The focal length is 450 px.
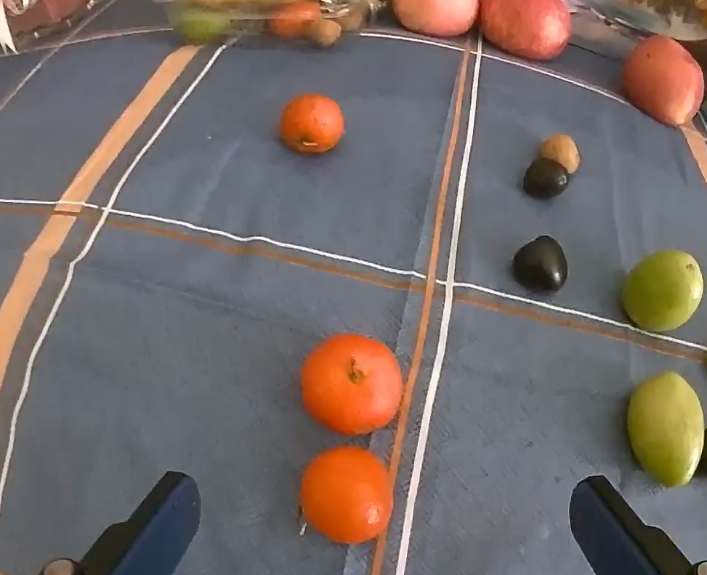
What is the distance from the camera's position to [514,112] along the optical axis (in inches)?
11.16

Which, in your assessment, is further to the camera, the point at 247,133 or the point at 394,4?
the point at 394,4

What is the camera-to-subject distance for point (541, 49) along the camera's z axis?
12.21 inches

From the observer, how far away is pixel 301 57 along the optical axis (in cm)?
31.2

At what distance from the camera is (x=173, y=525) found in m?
0.086

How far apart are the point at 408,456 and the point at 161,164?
0.221 m

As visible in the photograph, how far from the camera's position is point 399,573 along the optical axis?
0.488ft

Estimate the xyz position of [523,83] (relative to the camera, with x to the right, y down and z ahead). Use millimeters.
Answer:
(128, -162, 304)

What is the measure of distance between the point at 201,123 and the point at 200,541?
246 millimetres

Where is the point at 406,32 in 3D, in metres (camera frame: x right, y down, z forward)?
(0.041, -0.219, 0.335)

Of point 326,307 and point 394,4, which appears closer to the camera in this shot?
point 326,307

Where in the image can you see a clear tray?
(257, 11)

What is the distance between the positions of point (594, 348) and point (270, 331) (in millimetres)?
158

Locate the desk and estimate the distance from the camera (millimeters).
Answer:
[227, 284], 212 millimeters

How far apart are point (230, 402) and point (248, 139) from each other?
16.3 centimetres

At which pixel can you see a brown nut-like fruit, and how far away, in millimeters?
(560, 150), 244 millimeters

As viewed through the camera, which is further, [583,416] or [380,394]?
[583,416]

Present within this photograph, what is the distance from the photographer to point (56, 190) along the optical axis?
9.77 inches

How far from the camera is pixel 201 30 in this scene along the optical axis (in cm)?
31.6

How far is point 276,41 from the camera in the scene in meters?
0.326
